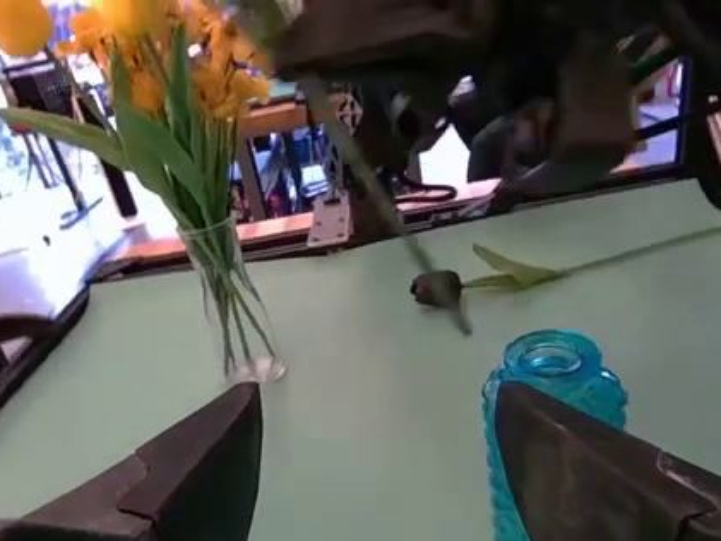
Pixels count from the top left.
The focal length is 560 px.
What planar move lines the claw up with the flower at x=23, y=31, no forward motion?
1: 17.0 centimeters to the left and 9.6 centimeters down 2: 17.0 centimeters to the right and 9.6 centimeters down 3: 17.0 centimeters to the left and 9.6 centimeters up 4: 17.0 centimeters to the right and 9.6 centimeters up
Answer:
3
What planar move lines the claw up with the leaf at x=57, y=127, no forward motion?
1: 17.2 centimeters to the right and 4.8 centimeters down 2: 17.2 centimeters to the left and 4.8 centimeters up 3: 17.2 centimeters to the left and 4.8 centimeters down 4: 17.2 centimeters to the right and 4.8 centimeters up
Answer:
2
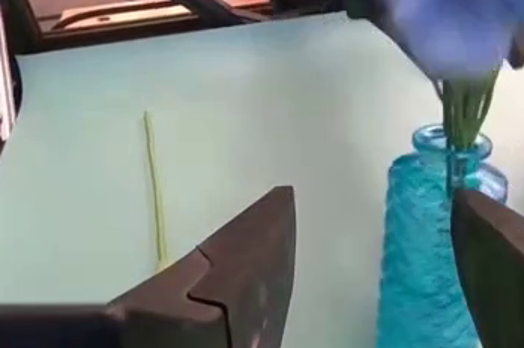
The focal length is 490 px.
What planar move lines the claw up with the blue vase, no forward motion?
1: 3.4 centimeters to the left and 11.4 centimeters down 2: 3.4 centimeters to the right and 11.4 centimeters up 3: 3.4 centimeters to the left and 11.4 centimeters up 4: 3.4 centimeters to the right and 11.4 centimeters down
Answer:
4
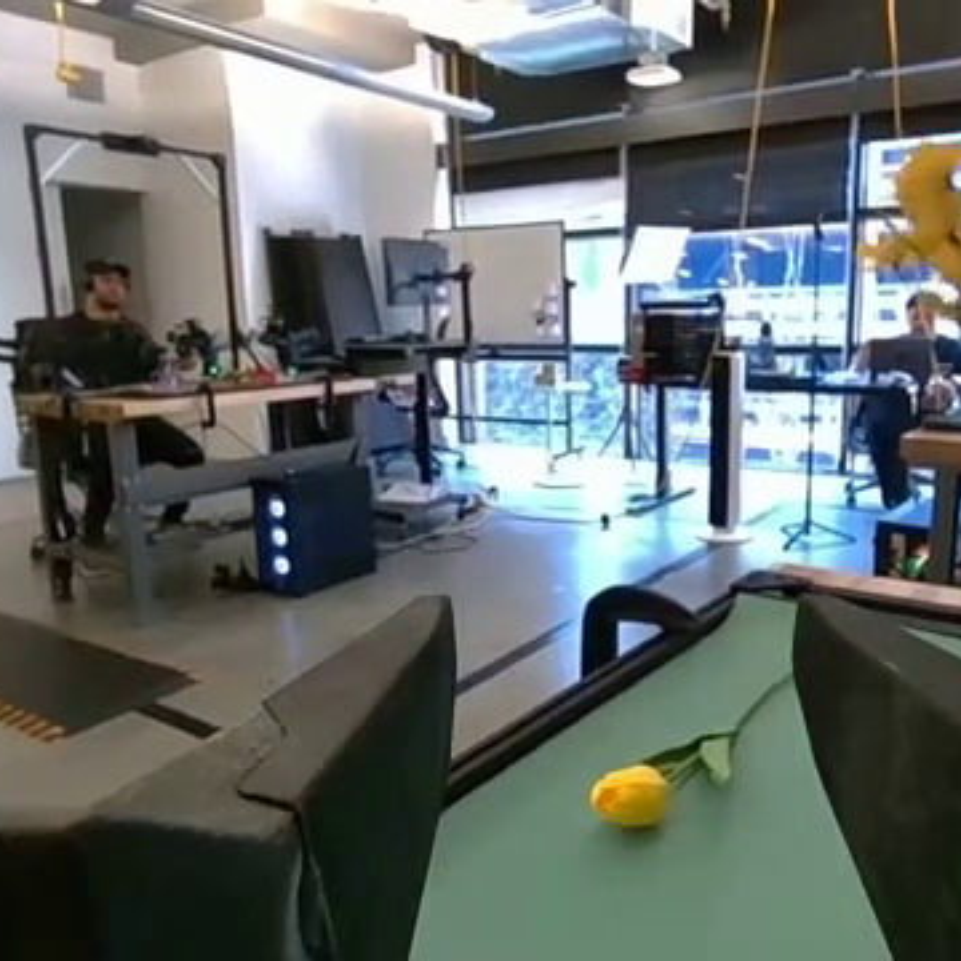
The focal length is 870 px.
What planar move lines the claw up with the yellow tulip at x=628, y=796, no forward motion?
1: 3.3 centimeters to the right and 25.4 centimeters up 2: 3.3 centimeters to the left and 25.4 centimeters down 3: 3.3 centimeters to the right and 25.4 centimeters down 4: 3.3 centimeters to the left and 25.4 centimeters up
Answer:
3
